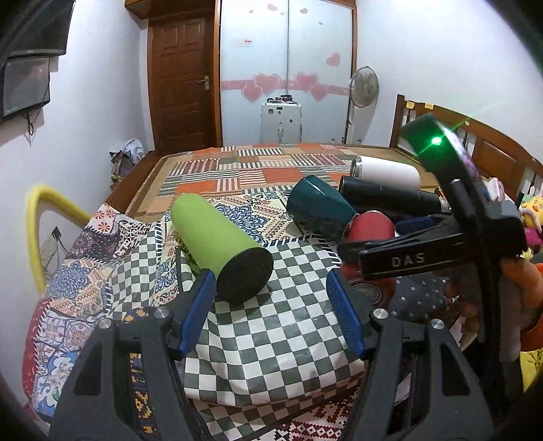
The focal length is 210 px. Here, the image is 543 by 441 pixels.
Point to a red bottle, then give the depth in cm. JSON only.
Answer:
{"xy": [371, 226], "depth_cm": 20.6}

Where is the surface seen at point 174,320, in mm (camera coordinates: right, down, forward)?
(-40, 42, 72)

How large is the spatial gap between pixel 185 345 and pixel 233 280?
0.116 metres

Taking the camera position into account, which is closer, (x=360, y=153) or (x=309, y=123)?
(x=360, y=153)

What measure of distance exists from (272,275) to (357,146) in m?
1.588

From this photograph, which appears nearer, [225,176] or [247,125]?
[225,176]

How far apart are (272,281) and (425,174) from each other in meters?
1.410

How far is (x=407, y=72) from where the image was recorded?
1159mm

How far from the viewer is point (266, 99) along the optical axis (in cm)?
192.1

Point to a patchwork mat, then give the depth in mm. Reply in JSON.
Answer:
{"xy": [264, 170], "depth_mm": 980}

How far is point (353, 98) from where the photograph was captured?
1565 millimetres

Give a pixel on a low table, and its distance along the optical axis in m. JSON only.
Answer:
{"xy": [272, 339], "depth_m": 0.166}

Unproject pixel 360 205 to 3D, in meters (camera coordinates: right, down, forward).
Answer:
(0.136, -0.020, 0.301)

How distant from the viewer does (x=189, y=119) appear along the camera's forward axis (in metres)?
2.332

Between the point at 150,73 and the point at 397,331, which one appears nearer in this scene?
the point at 397,331

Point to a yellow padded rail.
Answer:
(33, 226)

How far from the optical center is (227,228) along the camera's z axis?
8.29 inches

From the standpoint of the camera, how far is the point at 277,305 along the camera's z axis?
7.86 inches

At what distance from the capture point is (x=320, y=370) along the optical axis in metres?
0.139

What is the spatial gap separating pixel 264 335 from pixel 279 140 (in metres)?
1.855

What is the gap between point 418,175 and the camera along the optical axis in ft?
1.065
